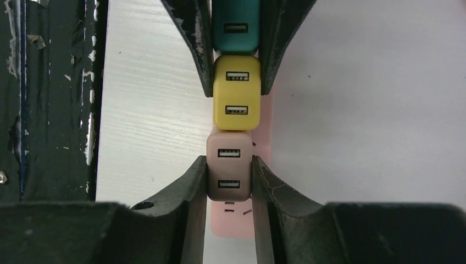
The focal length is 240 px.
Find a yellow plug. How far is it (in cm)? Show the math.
Position in the image: (237, 81)
Opposite edges: (237, 55), (237, 130)
Size in the image = 130 - 55 = 75 px
True size ~ 3.9 cm
Depth = focal length * true size / size in the image = 240 * 3.9 / 75 = 12.5 cm
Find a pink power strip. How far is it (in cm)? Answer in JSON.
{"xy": [232, 221], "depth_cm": 18.4}
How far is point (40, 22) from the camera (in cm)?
19.6
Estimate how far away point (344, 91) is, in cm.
19.7
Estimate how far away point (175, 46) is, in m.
0.196
